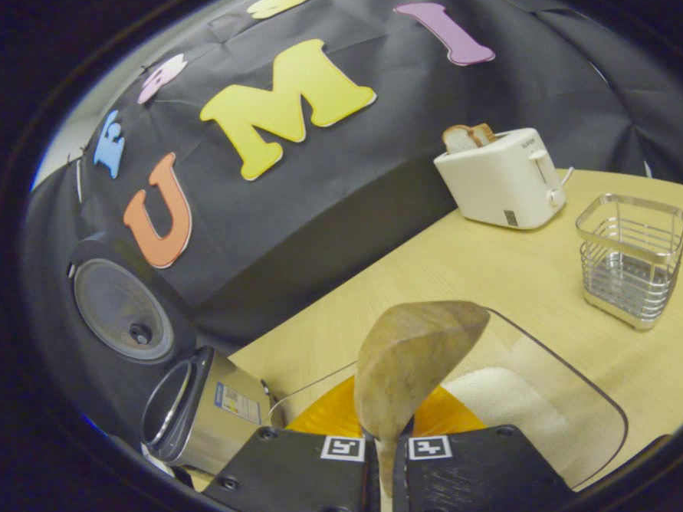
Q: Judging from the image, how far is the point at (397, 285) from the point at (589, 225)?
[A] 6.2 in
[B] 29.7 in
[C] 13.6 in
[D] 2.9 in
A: [C] 13.6 in
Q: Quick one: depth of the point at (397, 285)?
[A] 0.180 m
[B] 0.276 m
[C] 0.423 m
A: [C] 0.423 m
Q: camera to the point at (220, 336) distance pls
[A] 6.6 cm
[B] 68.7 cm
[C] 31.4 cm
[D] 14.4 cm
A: [B] 68.7 cm
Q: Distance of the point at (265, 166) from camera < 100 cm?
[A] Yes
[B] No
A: [A] Yes
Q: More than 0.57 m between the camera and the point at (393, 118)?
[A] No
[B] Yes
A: [A] No
